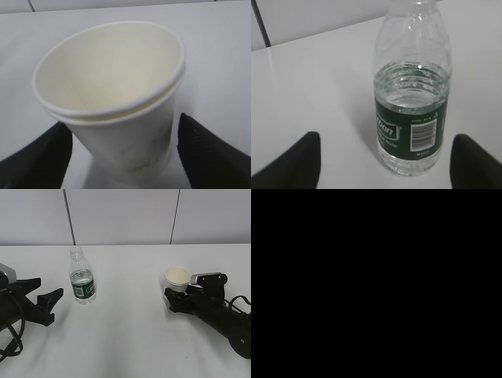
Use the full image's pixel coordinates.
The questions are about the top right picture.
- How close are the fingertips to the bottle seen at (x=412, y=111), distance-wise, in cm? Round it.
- 7 centimetres
